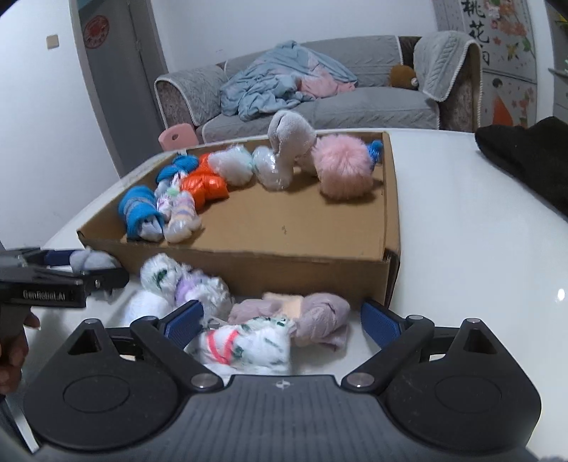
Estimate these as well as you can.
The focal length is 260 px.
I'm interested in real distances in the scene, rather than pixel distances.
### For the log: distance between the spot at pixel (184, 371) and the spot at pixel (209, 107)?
155.5 cm.

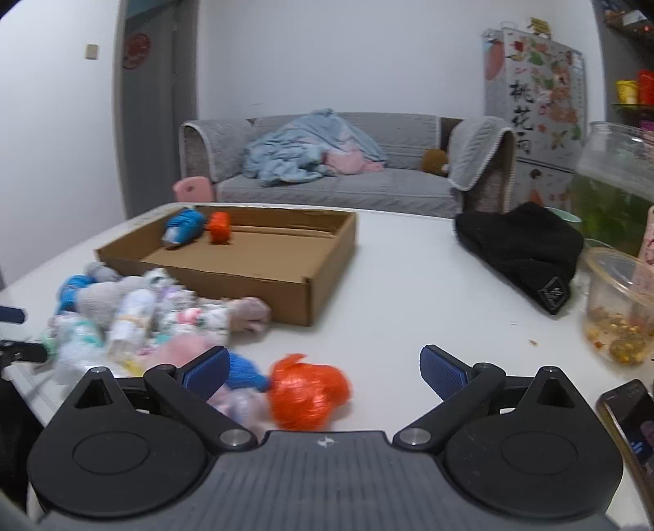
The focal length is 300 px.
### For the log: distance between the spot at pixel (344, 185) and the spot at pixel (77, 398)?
136.3 cm.

